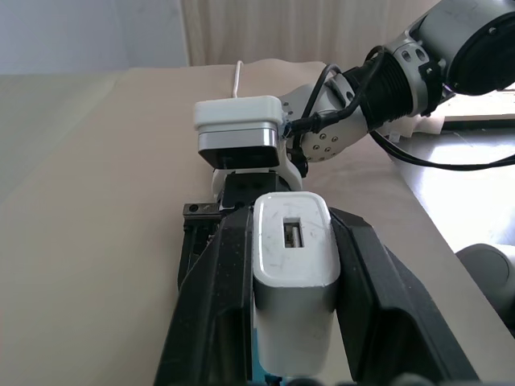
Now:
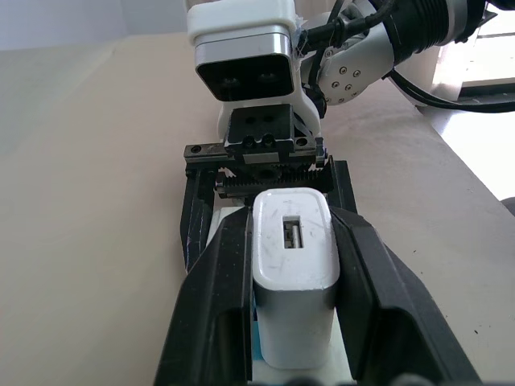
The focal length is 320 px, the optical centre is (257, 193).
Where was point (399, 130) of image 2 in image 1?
[376, 183]
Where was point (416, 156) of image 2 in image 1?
[389, 210]
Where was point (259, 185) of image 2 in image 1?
hidden
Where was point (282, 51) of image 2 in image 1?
[270, 142]
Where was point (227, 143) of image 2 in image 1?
[221, 207]
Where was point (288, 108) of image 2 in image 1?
[274, 176]
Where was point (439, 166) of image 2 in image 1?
[408, 221]
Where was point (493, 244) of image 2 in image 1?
[449, 298]
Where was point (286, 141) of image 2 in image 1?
hidden
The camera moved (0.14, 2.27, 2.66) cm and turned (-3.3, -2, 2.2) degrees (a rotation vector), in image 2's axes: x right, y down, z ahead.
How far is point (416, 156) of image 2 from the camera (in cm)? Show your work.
Match in image 1: (389, 210)
Lens distortion: small
Without the rotation = (389, 210) rotated by (3.3, 2, -2.2) degrees = (402, 186)
Disparity in y = 186 - 156 = 30 px
Pixels from centre = 186 - 193 = -7 px
Depth = (focal length × move down - pixels from centre × move ahead) / disparity = (320 × 2.27 - (-7) × 2.66) / 30 = (726.4 - (-18.62)) / 30 = 745.02 / 30 = 24.8 cm
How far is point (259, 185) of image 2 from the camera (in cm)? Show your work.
Match in image 1: hidden, so can't triangulate
Estimated depth ≈ 17.6 cm
